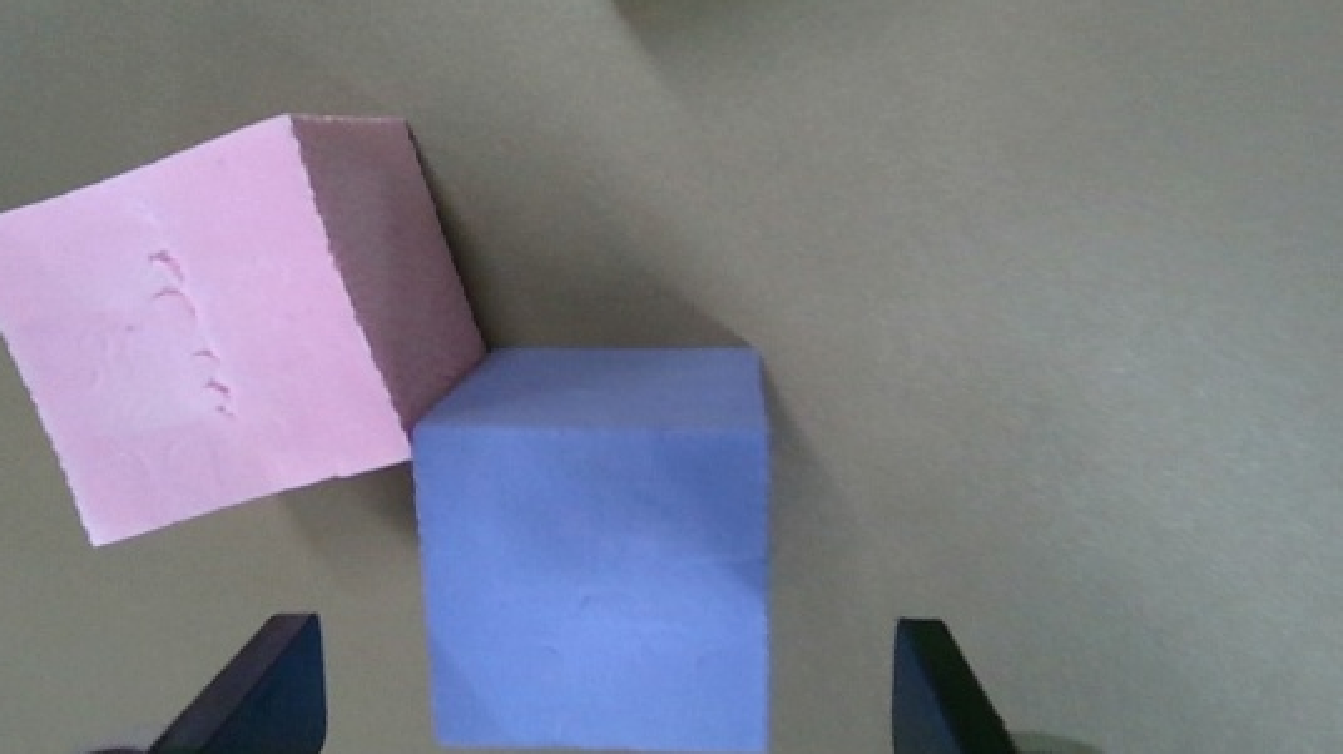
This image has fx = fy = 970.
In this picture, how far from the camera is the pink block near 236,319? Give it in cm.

16.2 centimeters

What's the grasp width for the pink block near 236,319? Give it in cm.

8.1 centimeters

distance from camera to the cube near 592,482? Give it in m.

0.164 meters

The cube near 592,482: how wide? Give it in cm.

5.9 centimeters

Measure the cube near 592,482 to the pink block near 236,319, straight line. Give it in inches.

2.6 inches

